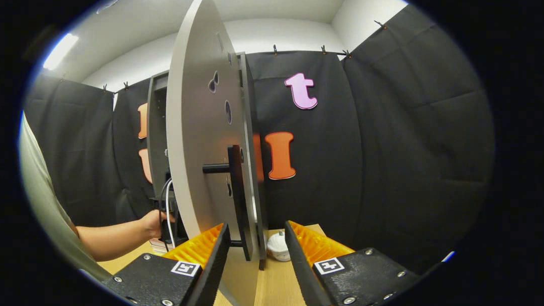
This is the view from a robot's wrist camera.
- How far back from the lens is pixel column 274, row 158?
- about 900 millimeters
- is pixel column 362, row 143 more distant from the lens than pixel column 160, row 200
Return a boolean.
- true
- Q: distance between pixel column 274, row 158 and pixel column 362, row 143?
- about 568 millimeters
- Find the depth of pixel column 354, row 54.
- about 828 millimeters
- depth of pixel column 331, row 166
- about 899 millimeters
- How far away does pixel column 314, row 136 sit from the point where this was shot?
- about 900 millimeters
